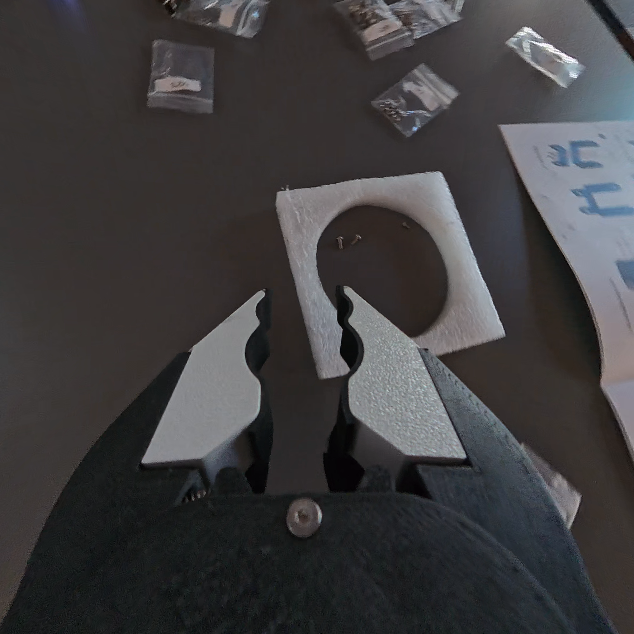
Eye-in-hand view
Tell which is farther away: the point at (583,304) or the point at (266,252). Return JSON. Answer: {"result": "point at (583,304)"}
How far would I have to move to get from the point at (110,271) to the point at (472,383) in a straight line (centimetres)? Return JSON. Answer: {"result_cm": 22.4}
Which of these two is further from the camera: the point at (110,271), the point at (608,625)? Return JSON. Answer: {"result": "point at (110,271)"}
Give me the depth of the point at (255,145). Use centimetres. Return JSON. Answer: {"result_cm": 19.7}
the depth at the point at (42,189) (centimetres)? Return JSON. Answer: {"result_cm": 16.6}
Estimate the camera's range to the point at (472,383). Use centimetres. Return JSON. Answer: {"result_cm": 18.0}
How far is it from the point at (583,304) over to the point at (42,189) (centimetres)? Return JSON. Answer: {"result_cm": 35.8}
